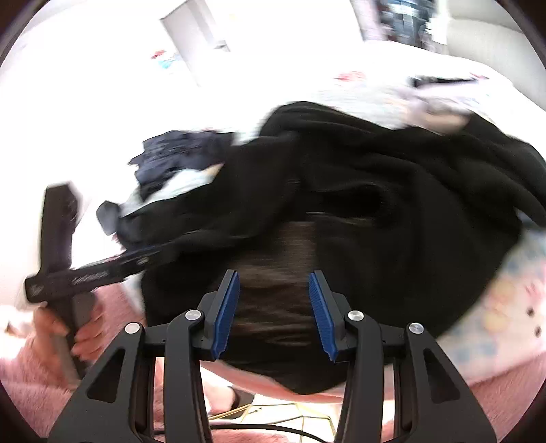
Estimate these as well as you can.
Point column 299, row 157 — depth? I need it in mm.
209
Can you tell how far point column 362, row 336 is from the camera? I need it in mm.
66
What depth would a depth sensor at the camera report for point column 203, row 328? I need it in mm.
69
Distance of point column 367, row 188 relative to point column 362, row 336? I need it in mm.
149
Which has more distance from the camera: point column 348, row 133 or point column 397, row 344?
point column 348, row 133
How far from the camera would you say point column 399, row 188 is? I need it in mm.
176
